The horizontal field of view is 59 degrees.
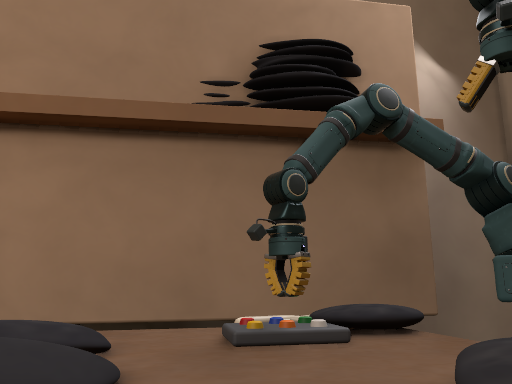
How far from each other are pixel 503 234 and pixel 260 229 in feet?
1.982

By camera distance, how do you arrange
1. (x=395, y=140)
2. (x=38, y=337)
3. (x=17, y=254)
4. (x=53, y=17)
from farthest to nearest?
(x=53, y=17), (x=17, y=254), (x=395, y=140), (x=38, y=337)

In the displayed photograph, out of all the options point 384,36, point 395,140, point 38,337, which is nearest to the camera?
point 38,337

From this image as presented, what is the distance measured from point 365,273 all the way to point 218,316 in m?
0.510

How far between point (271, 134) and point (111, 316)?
770 millimetres

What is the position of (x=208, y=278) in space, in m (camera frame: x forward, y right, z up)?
(1.417, -0.149, -0.272)

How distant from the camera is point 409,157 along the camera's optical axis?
1632mm

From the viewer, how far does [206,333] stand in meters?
1.027

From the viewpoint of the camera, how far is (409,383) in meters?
0.485

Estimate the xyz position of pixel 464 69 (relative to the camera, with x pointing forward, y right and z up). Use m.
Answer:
(2.118, 0.980, 0.576)

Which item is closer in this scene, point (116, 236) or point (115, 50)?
point (116, 236)

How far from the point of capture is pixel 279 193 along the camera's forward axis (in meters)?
0.843

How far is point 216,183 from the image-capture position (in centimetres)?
148.4

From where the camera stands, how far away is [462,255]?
1921 millimetres

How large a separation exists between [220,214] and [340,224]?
1.345 feet

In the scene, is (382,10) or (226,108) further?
(382,10)

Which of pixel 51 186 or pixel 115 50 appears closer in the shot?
pixel 51 186

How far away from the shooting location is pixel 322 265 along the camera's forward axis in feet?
4.895

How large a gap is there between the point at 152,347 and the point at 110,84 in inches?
38.62

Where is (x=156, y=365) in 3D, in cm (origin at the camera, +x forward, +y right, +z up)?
(61.3, -13.5, -23.6)

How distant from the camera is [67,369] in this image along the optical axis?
1.499 feet

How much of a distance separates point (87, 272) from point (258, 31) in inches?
39.65

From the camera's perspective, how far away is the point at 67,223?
137.5 cm
